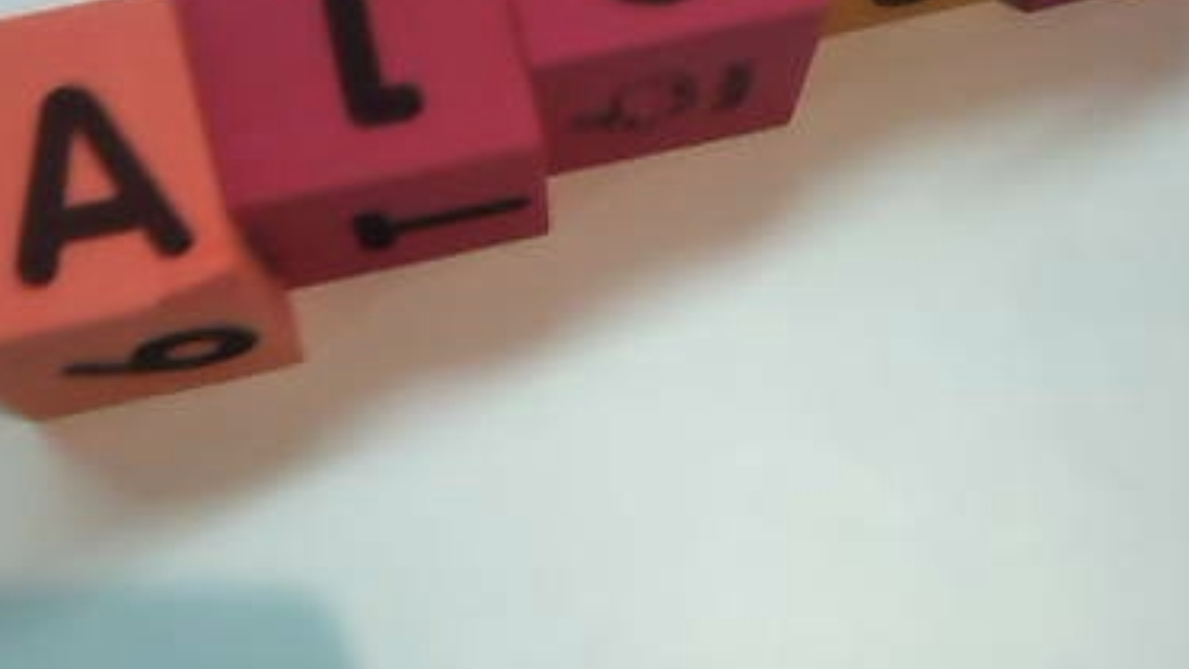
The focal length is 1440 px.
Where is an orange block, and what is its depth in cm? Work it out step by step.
Position in the image: (71, 262)
Endpoints: (31, 18), (114, 401)
Size in pixels = √((114 - 31)² + (401 - 18)²) = 392 px
Physical size ≈ 6.5 cm
Distance = focal length · physical size / size in pixels = 1440 · 6.5 / 392 = 23.9 cm
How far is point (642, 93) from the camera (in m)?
0.248
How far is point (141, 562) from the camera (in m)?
0.267
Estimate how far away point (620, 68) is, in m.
0.235
